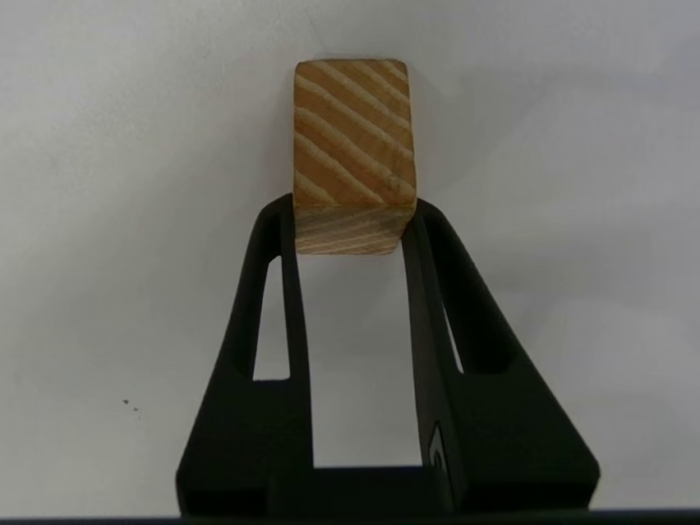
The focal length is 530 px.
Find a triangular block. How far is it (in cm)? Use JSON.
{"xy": [354, 149], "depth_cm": 10.7}
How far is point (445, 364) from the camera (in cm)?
7.9
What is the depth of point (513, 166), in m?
0.125
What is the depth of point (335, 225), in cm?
11.3
